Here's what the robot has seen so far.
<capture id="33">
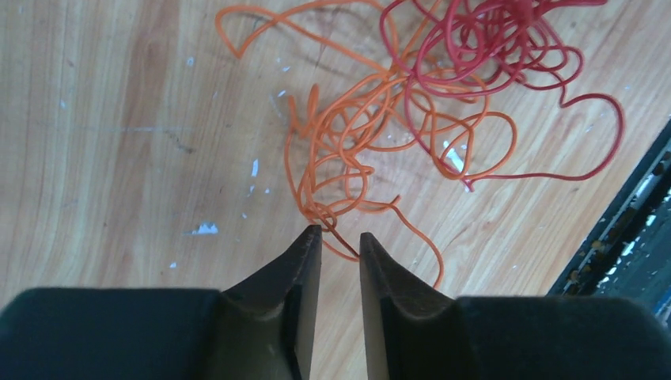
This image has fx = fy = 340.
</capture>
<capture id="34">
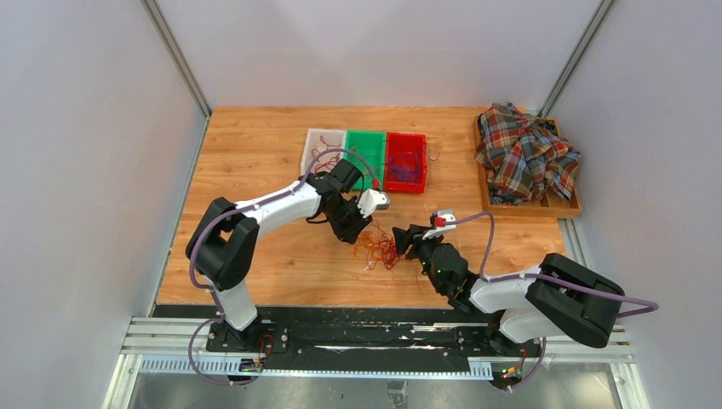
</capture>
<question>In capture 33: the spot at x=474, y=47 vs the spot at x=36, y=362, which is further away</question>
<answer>Farther: the spot at x=474, y=47</answer>
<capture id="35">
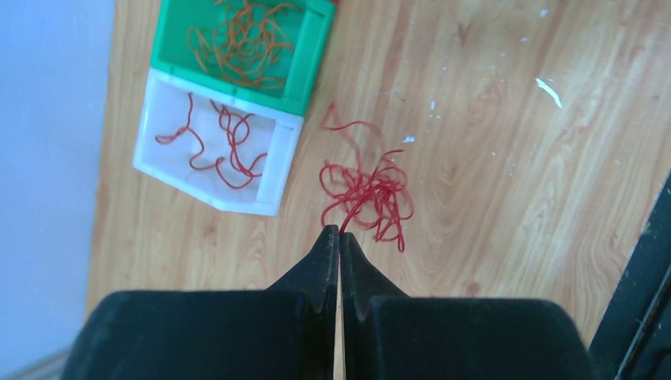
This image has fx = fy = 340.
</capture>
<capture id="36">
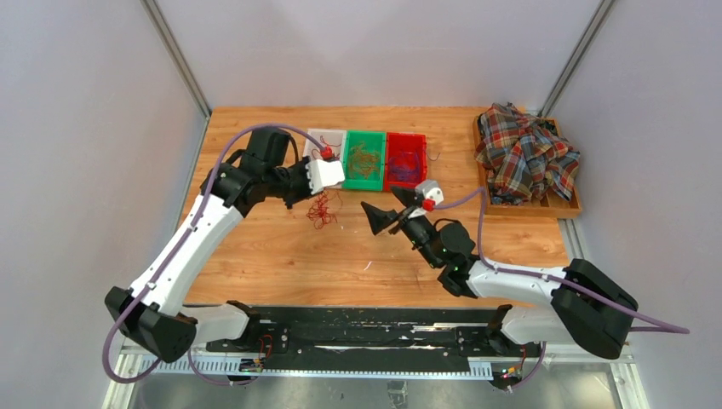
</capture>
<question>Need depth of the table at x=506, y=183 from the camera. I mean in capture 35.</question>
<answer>Looks like 339 mm.</answer>
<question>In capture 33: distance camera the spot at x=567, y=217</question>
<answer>The spot at x=567, y=217 sits about 211 mm away.</answer>
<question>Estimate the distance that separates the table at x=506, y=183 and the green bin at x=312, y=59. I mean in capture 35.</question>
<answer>That's roughly 236 mm.</answer>
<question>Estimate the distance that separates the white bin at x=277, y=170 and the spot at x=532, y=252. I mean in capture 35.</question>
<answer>roughly 281 mm</answer>
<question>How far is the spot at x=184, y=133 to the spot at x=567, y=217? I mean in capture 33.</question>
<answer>About 224 mm.</answer>
